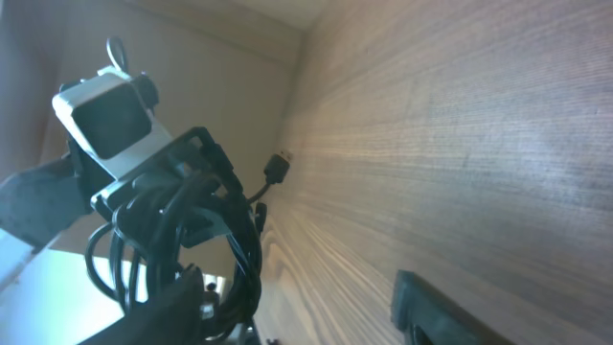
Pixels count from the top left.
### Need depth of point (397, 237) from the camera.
Roughly 32.1 cm from the viewpoint.

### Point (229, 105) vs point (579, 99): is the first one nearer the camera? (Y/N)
N

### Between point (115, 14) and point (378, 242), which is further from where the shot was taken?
Point (115, 14) lies farther out.

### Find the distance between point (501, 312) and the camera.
Close to 20.5 cm.

